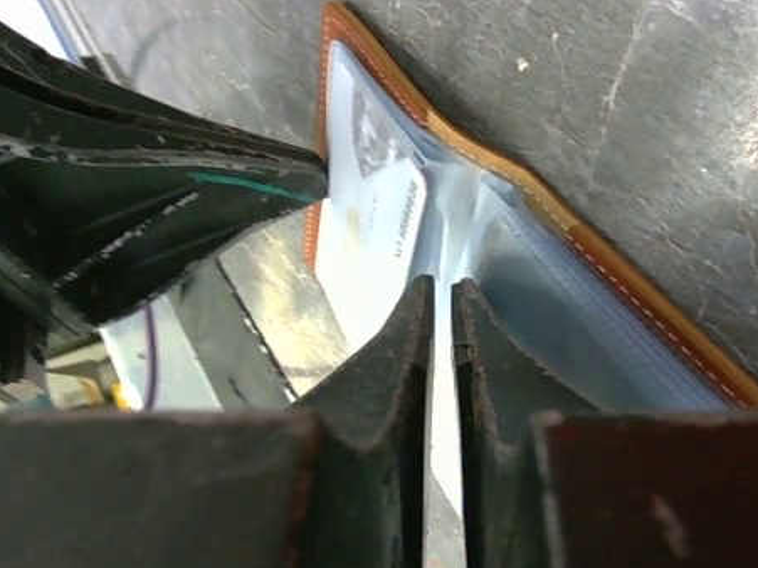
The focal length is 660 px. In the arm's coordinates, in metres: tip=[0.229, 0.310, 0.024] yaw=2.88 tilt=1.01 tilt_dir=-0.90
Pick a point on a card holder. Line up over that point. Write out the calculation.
Card holder: pixel (622, 273)
Where the gripper would land: (492, 272)
Offset right in the image ≈ 0.038 m
Offset up in the image ≈ 0.015 m
Image right, in the arm's axes = (cos(yaw), sin(yaw)) = (cos(2.88), sin(2.88)) = (-0.966, 0.259)
Image up, in the arm's axes = (-sin(yaw), cos(yaw)) = (-0.259, -0.966)
Move = offset right × image right + offset up × image up = 0.038 × (-0.966, 0.259) + 0.015 × (-0.259, -0.966) = (-0.041, -0.005) m
New position = tip + move = (0.229, 0.310) + (-0.041, -0.005) = (0.188, 0.305) m
Distance to move = √((-0.041)² + (-0.005)²) = 0.041 m
Lined up already (within 0.02 m)? 0.041 ≥ 0.02, so no
